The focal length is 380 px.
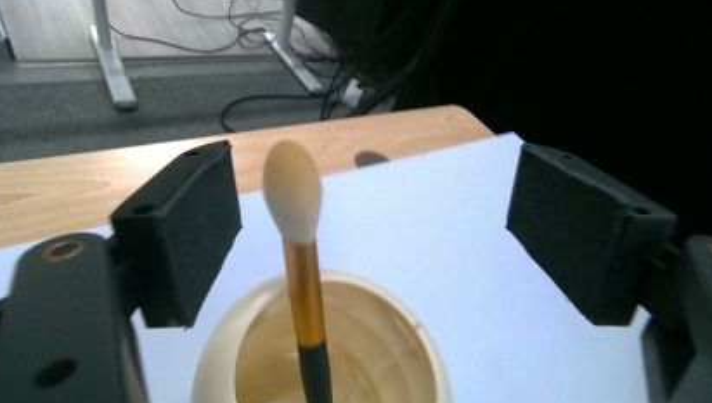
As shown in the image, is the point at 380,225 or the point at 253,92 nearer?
the point at 380,225

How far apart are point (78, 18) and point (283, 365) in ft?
6.261

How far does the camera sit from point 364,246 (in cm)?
31.9

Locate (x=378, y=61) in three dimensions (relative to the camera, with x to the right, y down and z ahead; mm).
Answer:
(101, -630, 1684)

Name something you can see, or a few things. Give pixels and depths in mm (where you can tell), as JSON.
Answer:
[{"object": "makeup brush", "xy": [298, 253]}, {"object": "cream cup", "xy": [245, 338], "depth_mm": 146}]

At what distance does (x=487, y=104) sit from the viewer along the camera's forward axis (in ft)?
4.551

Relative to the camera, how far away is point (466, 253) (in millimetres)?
352

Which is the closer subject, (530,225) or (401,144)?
(530,225)

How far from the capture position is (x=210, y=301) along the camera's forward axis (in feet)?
0.813

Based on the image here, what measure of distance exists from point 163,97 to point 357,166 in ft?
3.979

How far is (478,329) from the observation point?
0.974ft

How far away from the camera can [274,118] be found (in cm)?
147.9

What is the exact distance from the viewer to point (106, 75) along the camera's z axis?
1284 millimetres

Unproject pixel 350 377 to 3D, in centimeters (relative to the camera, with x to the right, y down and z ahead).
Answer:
(-0.3, 9.1, 19.4)

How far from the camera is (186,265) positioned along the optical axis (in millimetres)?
78

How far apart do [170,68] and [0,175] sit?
139.5 centimetres

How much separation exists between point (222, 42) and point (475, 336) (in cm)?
183.8
